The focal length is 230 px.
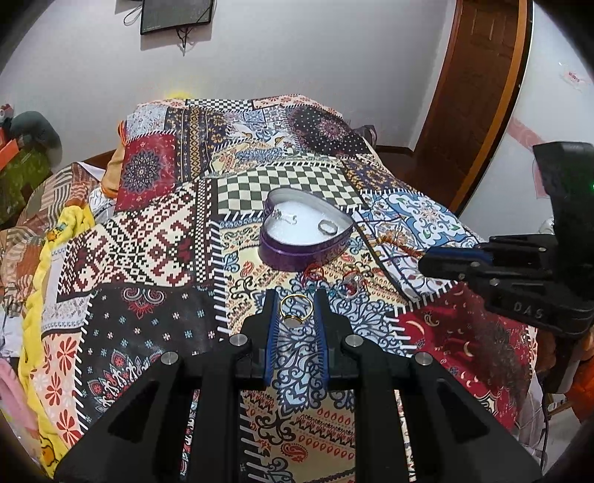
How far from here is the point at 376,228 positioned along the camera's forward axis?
0.286m

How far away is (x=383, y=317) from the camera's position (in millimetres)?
180

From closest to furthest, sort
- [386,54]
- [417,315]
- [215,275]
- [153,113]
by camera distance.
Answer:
[417,315] → [215,275] → [153,113] → [386,54]

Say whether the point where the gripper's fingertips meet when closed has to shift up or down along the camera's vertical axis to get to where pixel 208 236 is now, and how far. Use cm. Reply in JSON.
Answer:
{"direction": "up", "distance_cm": 3.8}

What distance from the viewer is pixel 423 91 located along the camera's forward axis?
5.030 ft

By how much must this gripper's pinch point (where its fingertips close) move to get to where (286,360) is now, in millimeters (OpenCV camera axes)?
(-8, 52, 16)

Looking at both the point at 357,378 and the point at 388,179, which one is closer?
the point at 357,378

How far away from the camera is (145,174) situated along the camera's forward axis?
1.446ft

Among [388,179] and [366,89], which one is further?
[366,89]

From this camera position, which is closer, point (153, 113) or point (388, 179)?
point (388, 179)

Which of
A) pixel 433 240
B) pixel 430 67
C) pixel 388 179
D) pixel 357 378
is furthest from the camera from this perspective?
pixel 430 67

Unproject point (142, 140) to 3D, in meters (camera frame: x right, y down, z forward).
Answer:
(-0.394, -0.250, 0.439)

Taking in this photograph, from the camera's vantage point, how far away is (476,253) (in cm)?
13.5

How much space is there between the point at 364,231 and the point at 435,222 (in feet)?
0.475

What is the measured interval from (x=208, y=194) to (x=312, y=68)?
1.408 metres

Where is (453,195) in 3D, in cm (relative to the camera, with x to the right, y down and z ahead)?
(130.8, -36.5, 157.2)

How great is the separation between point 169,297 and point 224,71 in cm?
136.8

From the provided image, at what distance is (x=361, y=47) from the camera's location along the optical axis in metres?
1.125

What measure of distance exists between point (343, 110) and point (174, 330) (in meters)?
1.766

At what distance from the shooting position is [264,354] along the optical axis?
0.074m

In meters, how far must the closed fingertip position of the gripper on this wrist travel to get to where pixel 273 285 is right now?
0.070

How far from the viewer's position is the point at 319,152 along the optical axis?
621mm

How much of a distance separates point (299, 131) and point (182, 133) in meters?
0.352

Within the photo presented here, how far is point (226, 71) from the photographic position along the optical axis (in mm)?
1021

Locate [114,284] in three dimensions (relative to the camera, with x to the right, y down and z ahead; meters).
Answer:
(-0.180, 0.045, 0.167)

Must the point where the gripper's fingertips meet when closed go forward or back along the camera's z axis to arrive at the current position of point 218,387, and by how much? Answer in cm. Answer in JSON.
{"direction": "back", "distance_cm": 7.6}

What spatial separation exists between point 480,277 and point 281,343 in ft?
0.480
